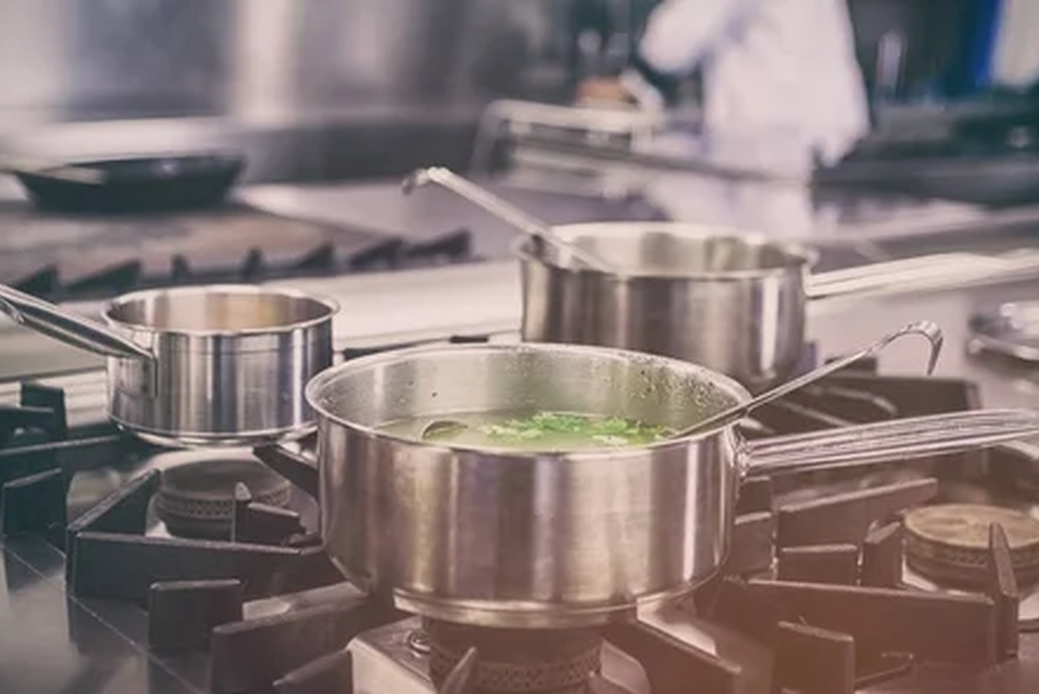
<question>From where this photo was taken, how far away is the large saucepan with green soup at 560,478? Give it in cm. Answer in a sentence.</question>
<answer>Relative to the camera, the large saucepan with green soup at 560,478 sits at a depth of 133 cm.</answer>
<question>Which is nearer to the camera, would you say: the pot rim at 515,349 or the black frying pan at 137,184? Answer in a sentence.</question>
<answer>From the camera's viewpoint, the closer of the pot rim at 515,349 and the black frying pan at 137,184 is the pot rim.</answer>
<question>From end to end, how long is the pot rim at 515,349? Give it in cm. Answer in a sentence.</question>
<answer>The estimate for the length of the pot rim at 515,349 is 27 cm.</answer>
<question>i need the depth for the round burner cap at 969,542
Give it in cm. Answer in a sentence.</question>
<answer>The round burner cap at 969,542 has a depth from the camera of 162 cm.</answer>
